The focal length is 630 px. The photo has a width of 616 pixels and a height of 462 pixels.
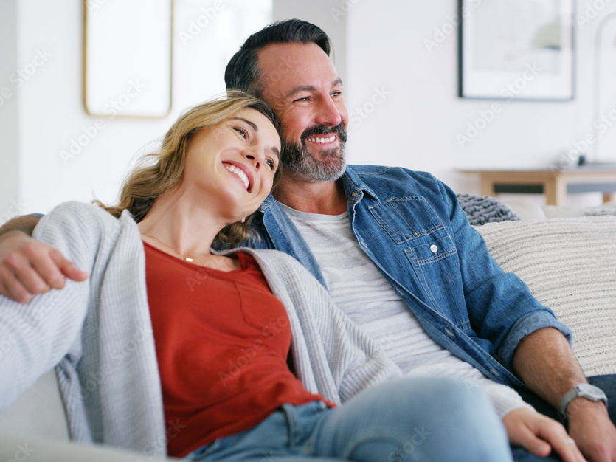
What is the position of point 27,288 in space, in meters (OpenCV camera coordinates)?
(-0.38, 0.08, 0.85)

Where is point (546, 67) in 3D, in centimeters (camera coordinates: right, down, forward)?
(153, -105, 407)

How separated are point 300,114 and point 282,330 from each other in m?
0.68

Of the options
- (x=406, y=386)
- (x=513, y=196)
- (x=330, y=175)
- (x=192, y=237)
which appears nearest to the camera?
(x=406, y=386)

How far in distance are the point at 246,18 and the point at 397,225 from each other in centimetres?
323

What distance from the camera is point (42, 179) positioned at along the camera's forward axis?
3503 mm

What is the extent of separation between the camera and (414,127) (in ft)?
12.3

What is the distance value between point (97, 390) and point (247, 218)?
58cm

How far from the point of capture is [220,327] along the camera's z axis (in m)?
1.02

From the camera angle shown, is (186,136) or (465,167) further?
(465,167)

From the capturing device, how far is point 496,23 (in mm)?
3897

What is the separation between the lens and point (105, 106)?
12.2 ft

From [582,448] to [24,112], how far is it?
3229mm

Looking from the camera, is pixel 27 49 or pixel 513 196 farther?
pixel 513 196

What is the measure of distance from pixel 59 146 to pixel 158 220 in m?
2.62

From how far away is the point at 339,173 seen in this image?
1.54 m

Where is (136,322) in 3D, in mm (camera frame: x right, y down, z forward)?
(-259, 139, 946)

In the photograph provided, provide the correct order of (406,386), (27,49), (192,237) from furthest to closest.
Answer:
1. (27,49)
2. (192,237)
3. (406,386)

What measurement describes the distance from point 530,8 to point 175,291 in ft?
12.2

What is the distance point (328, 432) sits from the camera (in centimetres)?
84

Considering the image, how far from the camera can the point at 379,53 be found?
359cm

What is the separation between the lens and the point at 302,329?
1.18 metres

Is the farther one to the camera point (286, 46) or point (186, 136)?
point (286, 46)
